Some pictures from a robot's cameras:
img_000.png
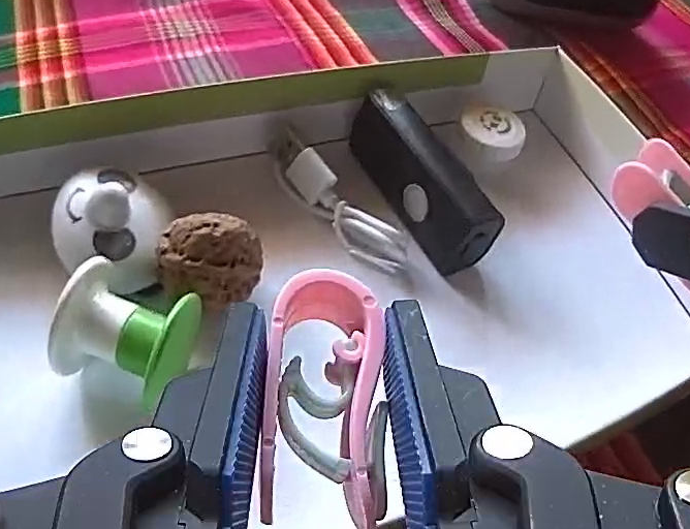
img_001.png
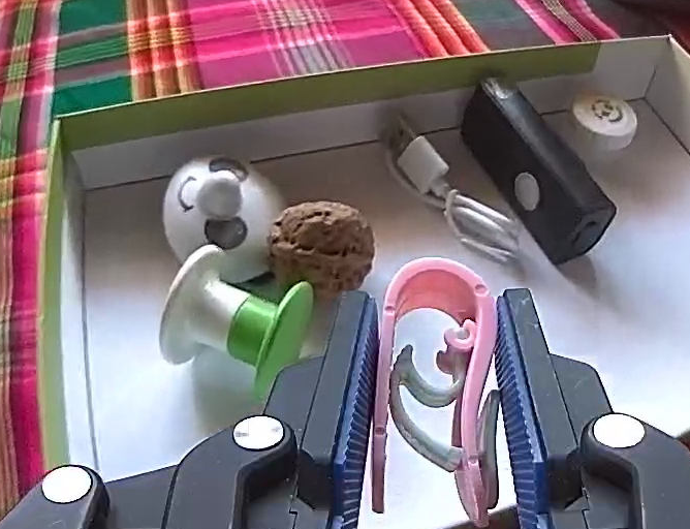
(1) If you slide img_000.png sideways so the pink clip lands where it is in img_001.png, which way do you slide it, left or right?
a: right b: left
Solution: a: right
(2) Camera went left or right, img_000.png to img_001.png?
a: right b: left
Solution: b: left
